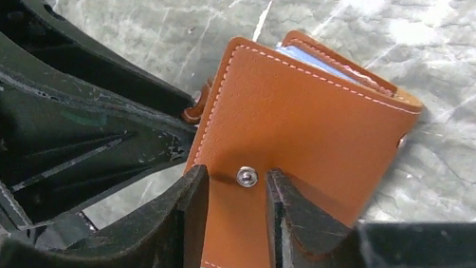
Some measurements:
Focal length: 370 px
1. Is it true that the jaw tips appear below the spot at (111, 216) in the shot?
No.
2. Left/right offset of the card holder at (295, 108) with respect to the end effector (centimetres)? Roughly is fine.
Right: 2 cm.
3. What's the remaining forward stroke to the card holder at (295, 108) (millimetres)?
12 mm.
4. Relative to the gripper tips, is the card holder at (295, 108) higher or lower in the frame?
Higher.
